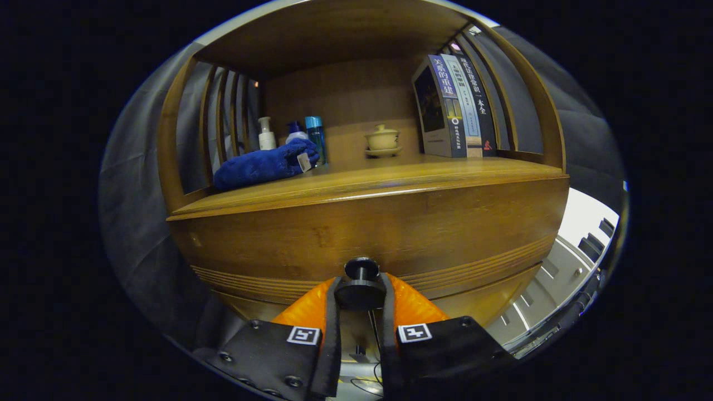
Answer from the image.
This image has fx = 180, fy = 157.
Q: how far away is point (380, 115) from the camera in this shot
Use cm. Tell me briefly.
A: Along the camera's viewing axis, point (380, 115) is 43.6 cm out.
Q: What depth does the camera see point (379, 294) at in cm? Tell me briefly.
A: The depth at point (379, 294) is 11.0 cm.
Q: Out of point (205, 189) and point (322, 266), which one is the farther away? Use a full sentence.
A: When point (205, 189) and point (322, 266) are compared by camera distance, the farther is point (205, 189).
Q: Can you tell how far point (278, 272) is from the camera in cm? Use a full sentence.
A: Seen from the camera, point (278, 272) lies at a depth of 15.0 cm.
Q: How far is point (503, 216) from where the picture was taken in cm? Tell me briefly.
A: Point (503, 216) appears at a camera distance of 12.8 cm.
